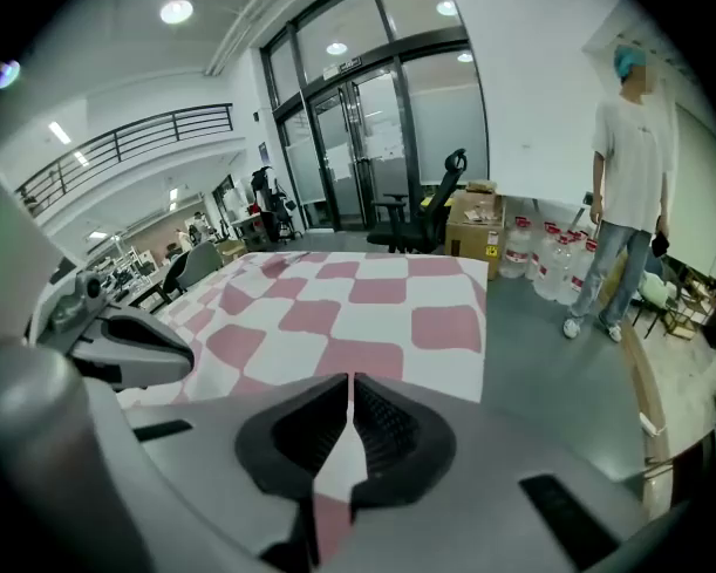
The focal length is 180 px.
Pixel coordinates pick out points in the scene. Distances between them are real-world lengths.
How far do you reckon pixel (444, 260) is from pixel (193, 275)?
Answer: 1.7 metres.
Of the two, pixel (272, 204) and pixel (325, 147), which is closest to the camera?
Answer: Pixel (325, 147).
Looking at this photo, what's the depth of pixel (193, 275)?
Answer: 1.1 metres.
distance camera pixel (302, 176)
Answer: 3.1 metres.
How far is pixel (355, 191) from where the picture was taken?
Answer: 2.7 metres.
